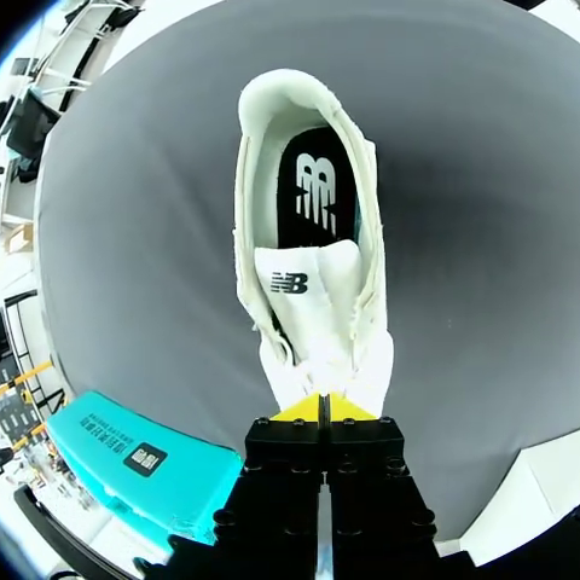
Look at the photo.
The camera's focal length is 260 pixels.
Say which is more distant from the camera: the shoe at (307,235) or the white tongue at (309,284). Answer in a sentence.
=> I'd go with the shoe.
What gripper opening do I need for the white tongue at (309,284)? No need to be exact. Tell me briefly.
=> 4 cm, roughly.
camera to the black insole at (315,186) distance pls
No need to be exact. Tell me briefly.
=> 16 cm, roughly.
